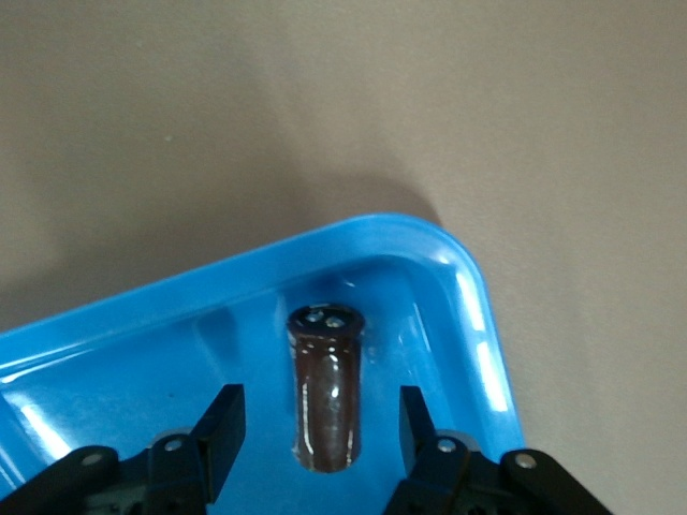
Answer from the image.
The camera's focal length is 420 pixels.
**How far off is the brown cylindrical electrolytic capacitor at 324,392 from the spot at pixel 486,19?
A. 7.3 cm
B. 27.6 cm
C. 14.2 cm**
C

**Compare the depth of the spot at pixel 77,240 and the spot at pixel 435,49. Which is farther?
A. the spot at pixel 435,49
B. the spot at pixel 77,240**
B

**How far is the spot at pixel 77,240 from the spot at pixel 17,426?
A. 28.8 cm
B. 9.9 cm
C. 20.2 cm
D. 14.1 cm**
B

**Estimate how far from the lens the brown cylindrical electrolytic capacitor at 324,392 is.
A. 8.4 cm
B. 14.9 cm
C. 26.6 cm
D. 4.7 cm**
B

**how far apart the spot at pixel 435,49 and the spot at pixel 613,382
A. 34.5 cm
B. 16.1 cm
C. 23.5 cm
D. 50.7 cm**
B

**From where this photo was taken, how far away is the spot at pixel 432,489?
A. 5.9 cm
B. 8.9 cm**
B

